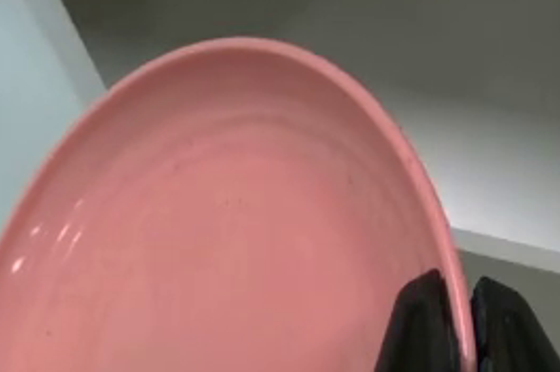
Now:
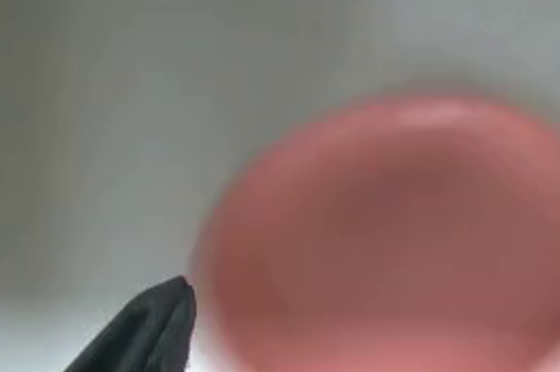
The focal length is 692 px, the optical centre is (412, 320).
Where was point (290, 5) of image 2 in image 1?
out of view
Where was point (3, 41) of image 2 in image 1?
out of view
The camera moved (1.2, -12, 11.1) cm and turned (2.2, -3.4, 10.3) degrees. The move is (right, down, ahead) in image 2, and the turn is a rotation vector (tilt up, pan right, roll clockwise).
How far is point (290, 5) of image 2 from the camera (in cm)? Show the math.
In image 1: out of view, so can't triangulate
Estimated depth: about 38.9 cm
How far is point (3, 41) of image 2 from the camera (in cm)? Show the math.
In image 1: out of view, so can't triangulate
Estimated depth: about 42.6 cm
